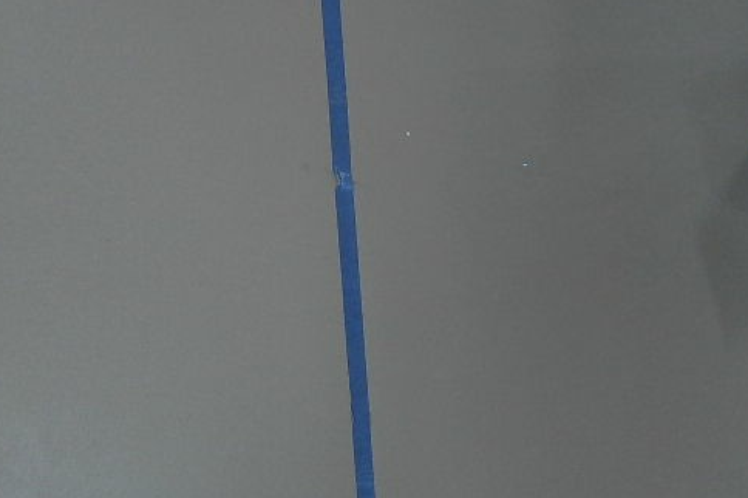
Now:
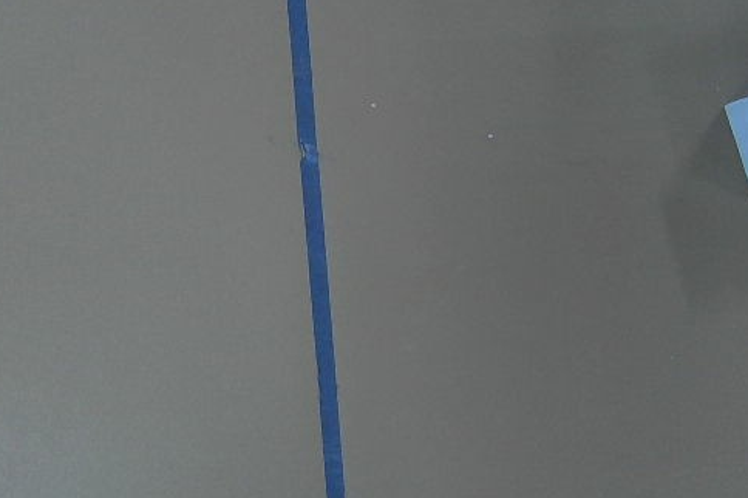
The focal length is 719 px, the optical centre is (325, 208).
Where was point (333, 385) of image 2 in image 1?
[365, 412]
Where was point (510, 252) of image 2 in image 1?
[544, 281]
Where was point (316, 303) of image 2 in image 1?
[349, 331]
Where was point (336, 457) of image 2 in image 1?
[368, 484]
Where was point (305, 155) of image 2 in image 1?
[340, 183]
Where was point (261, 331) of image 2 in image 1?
[295, 358]
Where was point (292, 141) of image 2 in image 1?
[327, 169]
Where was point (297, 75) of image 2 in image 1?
[333, 103]
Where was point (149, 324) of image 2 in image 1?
[184, 349]
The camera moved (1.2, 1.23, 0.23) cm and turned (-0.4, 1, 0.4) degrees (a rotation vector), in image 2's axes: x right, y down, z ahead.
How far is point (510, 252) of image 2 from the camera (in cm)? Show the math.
Match in image 1: (544, 281)
Lens distortion: small
With the camera's turn undone = (544, 281) rotated by (0.4, -1, -0.4) degrees = (531, 274)
Shift in y = 274 − 252 = 22 px
Pixels from centre = 274 − 208 = 66 px
Depth = (focal length × move down − pixels from centre × move ahead) / shift = (719 × 1.23 − 66 × 0.23) / 22 = (884.37 − 15.18) / 22 = 869.19 / 22 = 39.5 cm
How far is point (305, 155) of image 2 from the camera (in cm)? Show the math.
Match in image 1: (340, 183)
Lens distortion: small
With the camera's turn undone = (340, 183) rotated by (0.4, -1, -0.4) degrees = (327, 178)
Shift in y = 178 − 155 = 23 px
Pixels from centre = 178 − 208 = -30 px
Depth = (focal length × move down − pixels from centre × move ahead) / shift = (719 × 1.23 − (-30) × 0.23) / 23 = (884.37 − (-6.9)) / 23 = 891.27 / 23 = 38.8 cm
